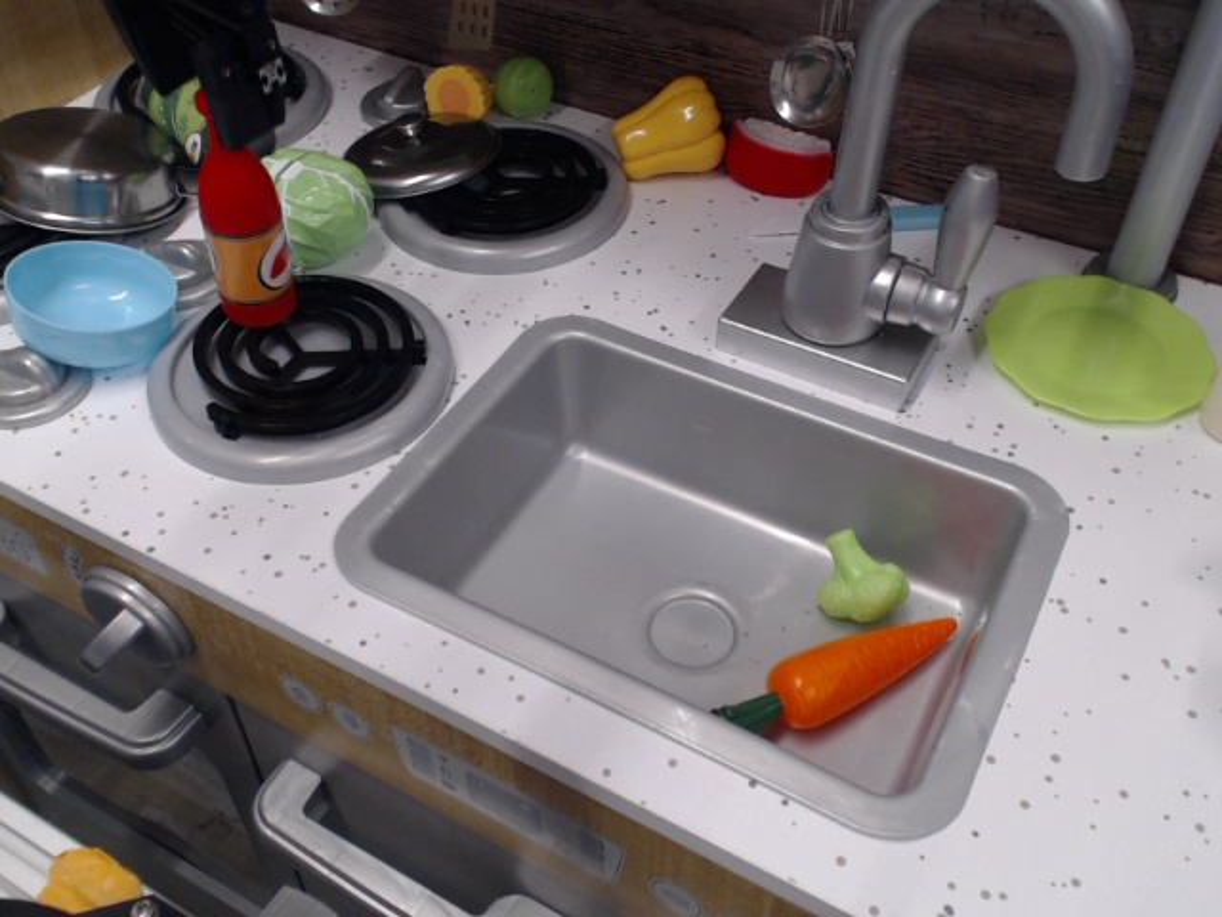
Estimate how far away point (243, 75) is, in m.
0.422
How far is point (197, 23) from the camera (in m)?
0.426
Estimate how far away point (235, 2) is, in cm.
40.5
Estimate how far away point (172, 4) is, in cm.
43.1
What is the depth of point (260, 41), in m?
0.406
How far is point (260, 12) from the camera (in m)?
0.403
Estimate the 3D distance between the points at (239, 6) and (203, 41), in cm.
3.2
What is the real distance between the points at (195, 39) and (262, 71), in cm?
4.0
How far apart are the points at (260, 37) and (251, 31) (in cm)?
0.8
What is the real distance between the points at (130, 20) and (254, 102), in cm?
5.6
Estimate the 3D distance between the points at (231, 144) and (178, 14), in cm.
4.9
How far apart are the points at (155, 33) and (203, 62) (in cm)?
5.9
